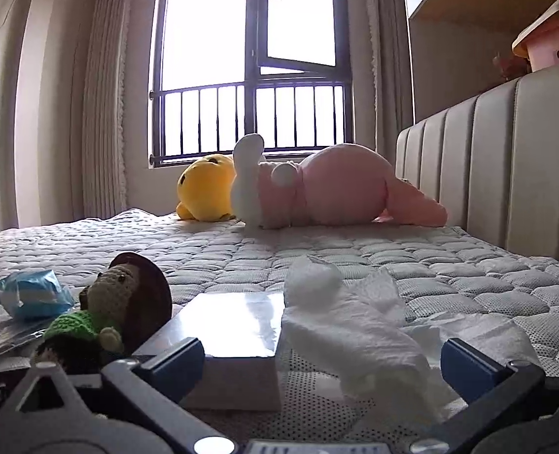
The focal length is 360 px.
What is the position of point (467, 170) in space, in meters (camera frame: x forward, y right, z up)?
(0.783, 0.440, 0.140)

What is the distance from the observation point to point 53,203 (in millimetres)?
2080

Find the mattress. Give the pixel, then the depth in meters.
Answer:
(469, 267), 0.448 meters

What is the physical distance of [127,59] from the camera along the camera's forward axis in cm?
229.7

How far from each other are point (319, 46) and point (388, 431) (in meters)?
2.465

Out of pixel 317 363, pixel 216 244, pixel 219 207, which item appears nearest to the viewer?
pixel 317 363

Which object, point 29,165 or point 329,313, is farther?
point 29,165

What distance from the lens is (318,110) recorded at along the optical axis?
235.5 centimetres

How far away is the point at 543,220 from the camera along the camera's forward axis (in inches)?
18.86

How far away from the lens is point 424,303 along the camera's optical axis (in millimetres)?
329

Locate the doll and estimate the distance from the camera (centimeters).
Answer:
(108, 311), 24.9 centimeters

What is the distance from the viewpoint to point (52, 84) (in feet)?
6.489

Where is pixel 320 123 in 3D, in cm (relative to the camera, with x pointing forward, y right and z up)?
(236.1, 26.1, 68.8)

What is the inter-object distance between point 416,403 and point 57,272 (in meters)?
0.620

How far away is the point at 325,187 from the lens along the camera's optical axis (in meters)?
0.846

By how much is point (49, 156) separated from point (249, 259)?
6.972 ft

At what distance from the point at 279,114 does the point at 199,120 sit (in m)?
0.547

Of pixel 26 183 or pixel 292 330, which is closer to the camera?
pixel 292 330

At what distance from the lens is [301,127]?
2.372m
